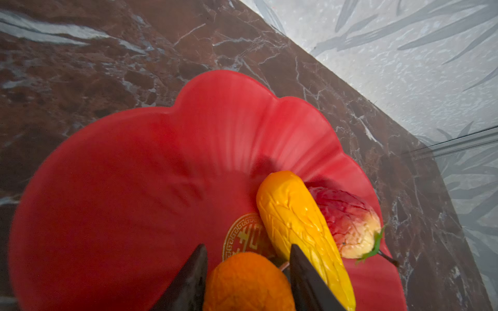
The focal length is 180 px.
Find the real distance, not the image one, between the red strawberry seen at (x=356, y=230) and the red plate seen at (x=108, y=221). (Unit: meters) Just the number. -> 0.162
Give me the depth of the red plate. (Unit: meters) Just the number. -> 0.079
